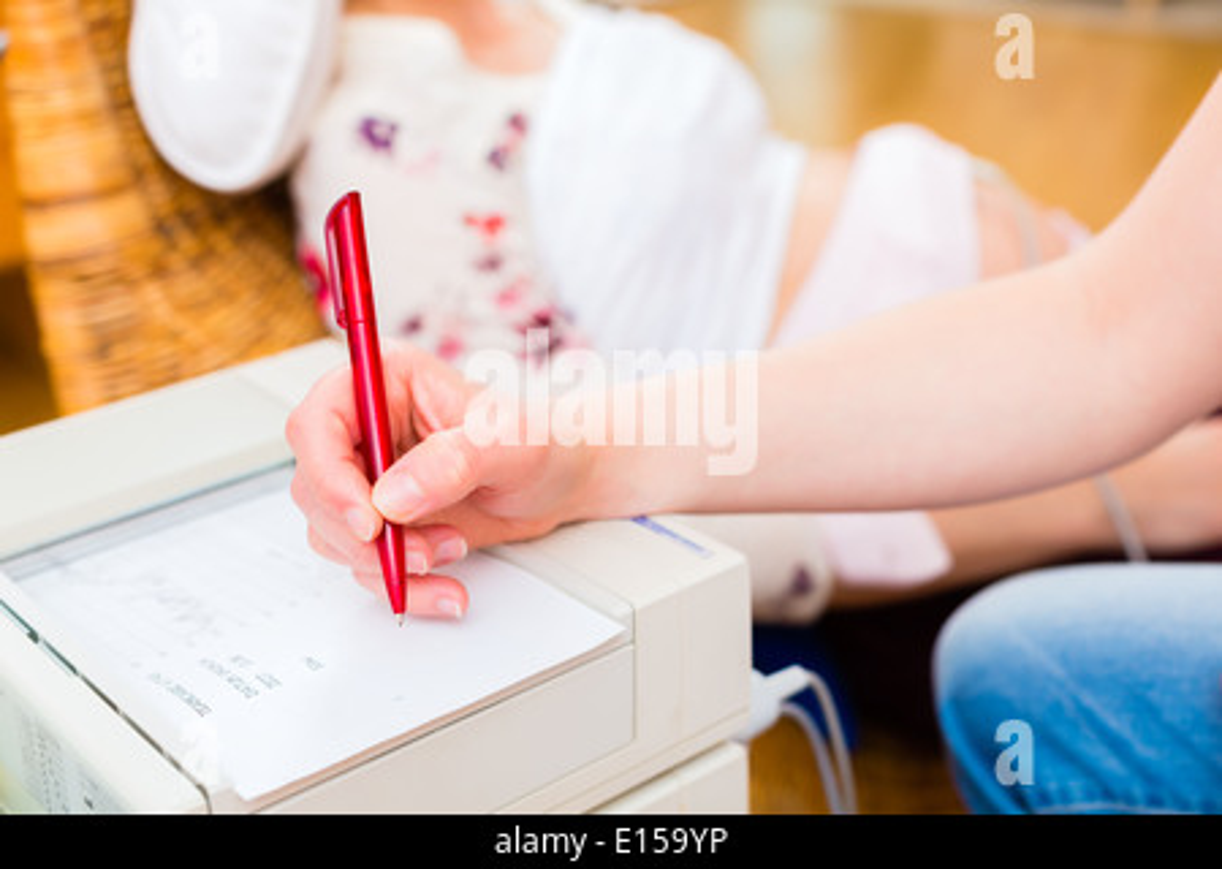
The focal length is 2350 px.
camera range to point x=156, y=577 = 81.6 cm.
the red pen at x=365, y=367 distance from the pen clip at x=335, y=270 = 3.4 cm.
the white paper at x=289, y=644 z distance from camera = 77.2 cm.
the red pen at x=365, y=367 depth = 77.8 cm.
